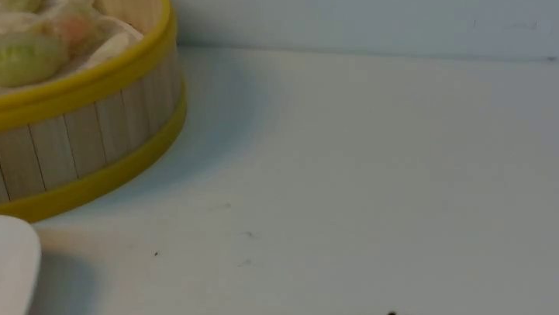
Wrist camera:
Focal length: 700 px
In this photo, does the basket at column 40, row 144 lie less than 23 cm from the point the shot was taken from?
no

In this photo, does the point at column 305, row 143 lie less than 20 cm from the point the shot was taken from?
no

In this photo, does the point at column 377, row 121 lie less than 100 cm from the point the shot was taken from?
yes

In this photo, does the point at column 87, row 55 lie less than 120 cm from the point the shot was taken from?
yes

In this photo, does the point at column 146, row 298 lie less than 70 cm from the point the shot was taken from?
yes

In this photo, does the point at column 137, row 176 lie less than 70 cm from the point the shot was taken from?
yes

